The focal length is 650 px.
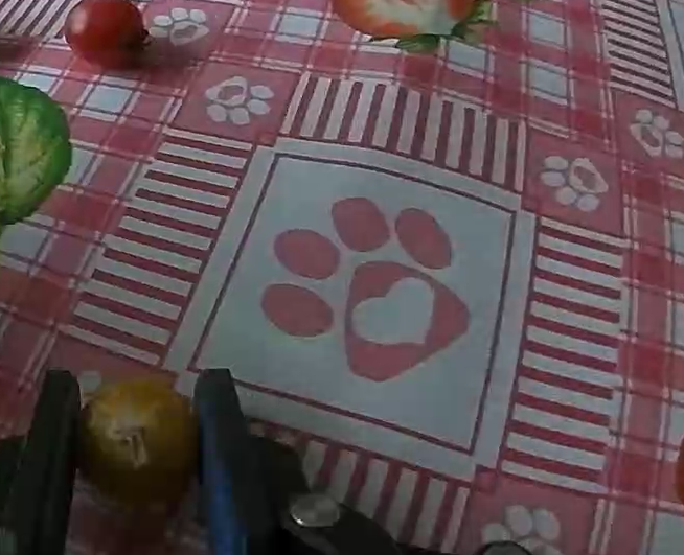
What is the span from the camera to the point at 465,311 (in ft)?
0.475

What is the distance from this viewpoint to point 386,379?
136mm

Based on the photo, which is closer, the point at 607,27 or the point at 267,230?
the point at 267,230

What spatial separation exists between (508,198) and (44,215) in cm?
11.9

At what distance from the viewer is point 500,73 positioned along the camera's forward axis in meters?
0.184

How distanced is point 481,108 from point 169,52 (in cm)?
9.4

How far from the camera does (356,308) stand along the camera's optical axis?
0.469ft

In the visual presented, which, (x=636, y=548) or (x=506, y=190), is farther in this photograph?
(x=506, y=190)

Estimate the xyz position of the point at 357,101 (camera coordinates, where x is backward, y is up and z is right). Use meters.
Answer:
(-0.173, 0.047, 0.006)

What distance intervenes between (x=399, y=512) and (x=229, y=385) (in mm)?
44

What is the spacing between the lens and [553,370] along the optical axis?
0.460 ft

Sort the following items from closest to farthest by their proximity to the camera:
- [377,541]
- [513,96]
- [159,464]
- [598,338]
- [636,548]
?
[377,541] < [159,464] < [636,548] < [598,338] < [513,96]

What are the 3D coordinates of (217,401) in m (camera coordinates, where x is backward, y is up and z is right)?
(-0.108, -0.022, -0.021)

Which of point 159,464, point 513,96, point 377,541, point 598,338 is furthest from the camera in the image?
point 513,96

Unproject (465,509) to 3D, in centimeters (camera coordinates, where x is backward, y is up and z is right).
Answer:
(-12.4, -4.6, 2.8)

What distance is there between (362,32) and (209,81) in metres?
0.050

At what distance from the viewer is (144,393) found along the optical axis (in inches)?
4.10

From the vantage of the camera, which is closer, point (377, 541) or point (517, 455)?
point (377, 541)

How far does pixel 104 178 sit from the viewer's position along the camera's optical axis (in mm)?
157

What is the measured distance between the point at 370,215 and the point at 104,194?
0.067m

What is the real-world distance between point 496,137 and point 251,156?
0.067 metres

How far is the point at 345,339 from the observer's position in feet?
0.457

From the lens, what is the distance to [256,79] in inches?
6.97
